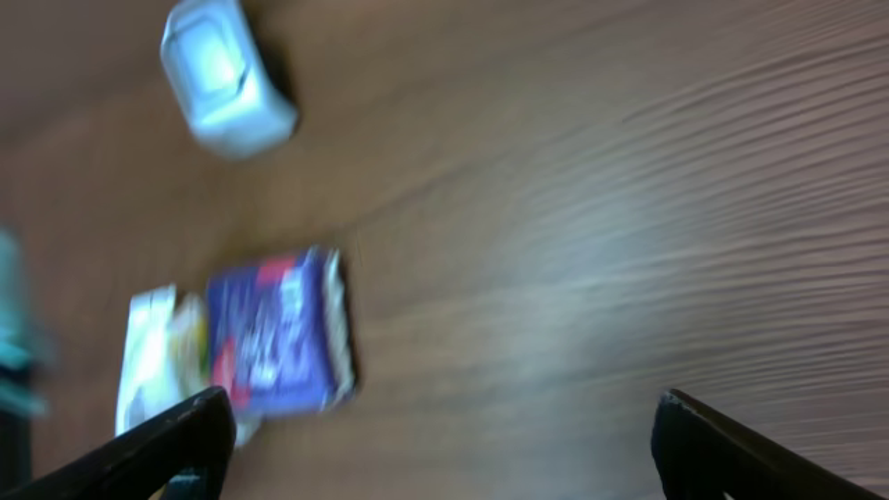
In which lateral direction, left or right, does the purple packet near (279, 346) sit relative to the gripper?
Left.
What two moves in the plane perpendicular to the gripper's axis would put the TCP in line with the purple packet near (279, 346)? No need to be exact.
5 inches left, then 7 inches down.
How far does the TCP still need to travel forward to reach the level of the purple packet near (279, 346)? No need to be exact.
About 10 inches.
